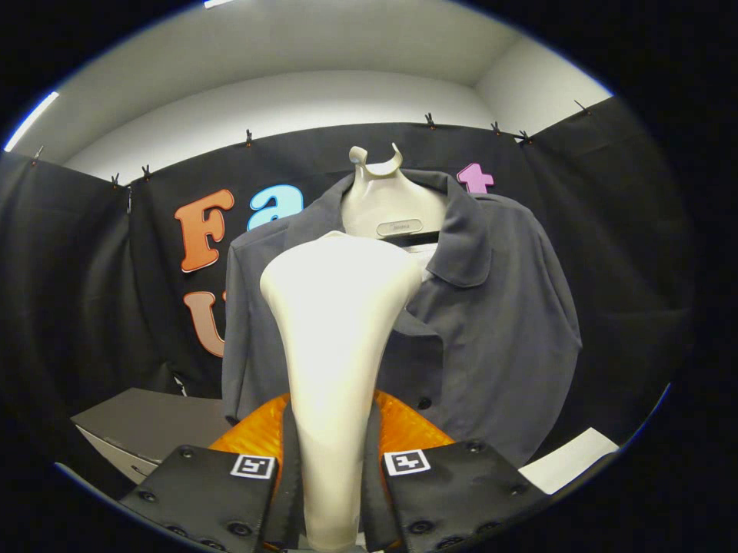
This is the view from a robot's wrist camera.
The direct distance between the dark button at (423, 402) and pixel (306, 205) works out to 32.7in.
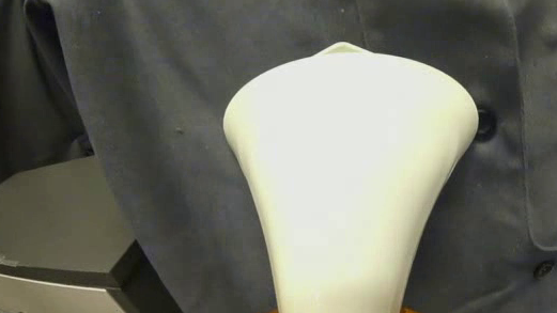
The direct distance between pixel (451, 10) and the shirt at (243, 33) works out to 3.8in.
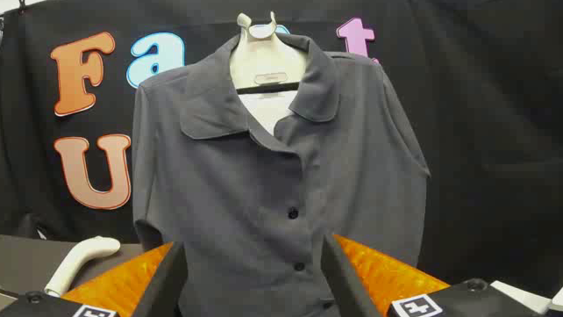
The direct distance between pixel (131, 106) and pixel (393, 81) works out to 42.7in.
